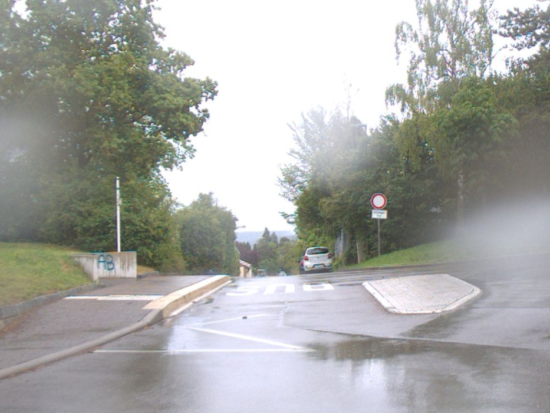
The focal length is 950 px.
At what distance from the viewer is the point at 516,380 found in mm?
8100

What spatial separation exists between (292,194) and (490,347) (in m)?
54.3

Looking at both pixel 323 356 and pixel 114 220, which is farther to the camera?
pixel 114 220

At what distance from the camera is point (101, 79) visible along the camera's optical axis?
93.4ft

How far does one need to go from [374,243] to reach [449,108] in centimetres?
754

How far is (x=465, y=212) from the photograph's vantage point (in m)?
36.7

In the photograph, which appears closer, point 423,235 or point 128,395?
point 128,395

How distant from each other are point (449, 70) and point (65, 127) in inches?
581

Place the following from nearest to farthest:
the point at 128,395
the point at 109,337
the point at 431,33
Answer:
1. the point at 128,395
2. the point at 109,337
3. the point at 431,33

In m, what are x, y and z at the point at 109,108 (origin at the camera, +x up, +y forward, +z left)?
(3.03, 31.68, 5.30)

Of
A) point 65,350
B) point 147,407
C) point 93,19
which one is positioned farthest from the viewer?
point 93,19

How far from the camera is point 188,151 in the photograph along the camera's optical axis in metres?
36.4

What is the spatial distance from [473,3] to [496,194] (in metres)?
7.70

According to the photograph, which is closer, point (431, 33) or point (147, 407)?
point (147, 407)

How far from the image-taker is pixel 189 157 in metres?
36.5

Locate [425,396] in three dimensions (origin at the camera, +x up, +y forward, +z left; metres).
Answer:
(-1.47, 7.62, -1.21)

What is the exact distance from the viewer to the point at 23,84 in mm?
29637

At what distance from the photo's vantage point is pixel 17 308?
538 inches

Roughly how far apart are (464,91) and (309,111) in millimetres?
33048

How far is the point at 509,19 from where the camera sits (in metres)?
36.9

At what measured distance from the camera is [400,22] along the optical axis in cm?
3663

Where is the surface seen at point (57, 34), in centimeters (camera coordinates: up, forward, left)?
(496, 2989, 652)

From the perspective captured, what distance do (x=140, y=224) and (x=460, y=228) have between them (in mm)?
14283
